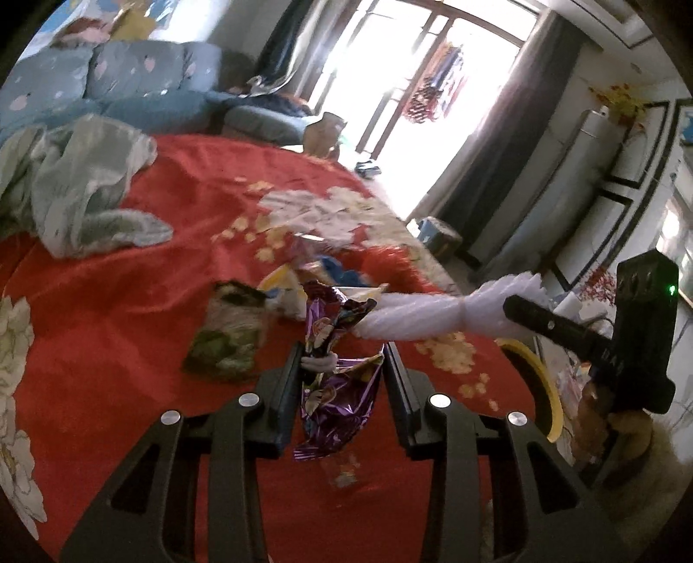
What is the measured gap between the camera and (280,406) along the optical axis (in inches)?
3.01

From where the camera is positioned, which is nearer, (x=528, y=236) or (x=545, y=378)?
(x=545, y=378)

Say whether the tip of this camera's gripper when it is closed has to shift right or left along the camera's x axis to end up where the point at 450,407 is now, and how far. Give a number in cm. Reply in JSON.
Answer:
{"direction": "right", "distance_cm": 3.3}

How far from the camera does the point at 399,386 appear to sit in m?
0.088

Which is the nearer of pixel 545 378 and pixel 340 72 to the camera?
pixel 545 378

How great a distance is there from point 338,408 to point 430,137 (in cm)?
310.2

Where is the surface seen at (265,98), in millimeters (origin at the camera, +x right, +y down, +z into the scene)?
(-670, -1566, 1780)

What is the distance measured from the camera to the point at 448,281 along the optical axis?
1.368ft

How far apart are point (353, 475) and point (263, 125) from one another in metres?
1.904

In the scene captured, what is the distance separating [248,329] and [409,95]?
2.641 meters

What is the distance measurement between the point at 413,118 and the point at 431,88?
45.3 cm

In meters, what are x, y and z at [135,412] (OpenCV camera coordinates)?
(-0.136, 0.083, 0.117)

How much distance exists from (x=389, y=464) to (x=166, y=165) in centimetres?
49.1

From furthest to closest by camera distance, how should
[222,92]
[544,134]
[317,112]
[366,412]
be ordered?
1. [317,112]
2. [222,92]
3. [544,134]
4. [366,412]

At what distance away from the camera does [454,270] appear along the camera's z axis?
1965 mm

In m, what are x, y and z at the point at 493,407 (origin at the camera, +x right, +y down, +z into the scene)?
(0.176, 0.146, 0.255)

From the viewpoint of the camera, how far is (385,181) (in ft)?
4.641

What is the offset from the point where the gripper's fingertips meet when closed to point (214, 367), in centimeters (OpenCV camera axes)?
(-8.9, 2.3, 3.0)

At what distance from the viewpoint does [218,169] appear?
0.396 metres

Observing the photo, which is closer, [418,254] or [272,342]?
[272,342]

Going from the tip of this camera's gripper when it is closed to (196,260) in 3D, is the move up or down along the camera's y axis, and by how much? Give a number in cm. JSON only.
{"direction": "up", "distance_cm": 5.7}

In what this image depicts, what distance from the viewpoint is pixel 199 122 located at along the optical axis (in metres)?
1.470

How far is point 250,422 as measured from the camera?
70 mm

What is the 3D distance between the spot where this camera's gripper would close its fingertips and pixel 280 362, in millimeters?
90

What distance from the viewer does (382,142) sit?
89.55 inches

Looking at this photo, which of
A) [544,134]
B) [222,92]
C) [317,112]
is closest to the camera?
[544,134]

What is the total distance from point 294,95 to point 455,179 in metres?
1.807
